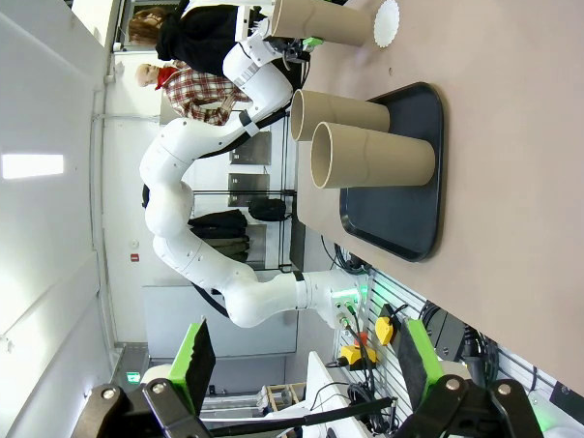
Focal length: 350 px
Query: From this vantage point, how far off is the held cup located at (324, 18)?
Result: The camera is 52.5 cm from the held cup located at (324, 18).
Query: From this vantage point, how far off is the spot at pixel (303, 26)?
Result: The camera is 52.4 cm from the spot at pixel (303, 26).
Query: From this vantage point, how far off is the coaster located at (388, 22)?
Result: The camera is 55.1 cm from the coaster located at (388, 22).
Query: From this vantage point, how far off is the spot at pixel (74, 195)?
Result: The camera is 325.3 cm from the spot at pixel (74, 195).
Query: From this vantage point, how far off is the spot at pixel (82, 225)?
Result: The camera is 344.7 cm from the spot at pixel (82, 225).
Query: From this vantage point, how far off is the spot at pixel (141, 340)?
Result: The camera is 434.6 cm from the spot at pixel (141, 340).
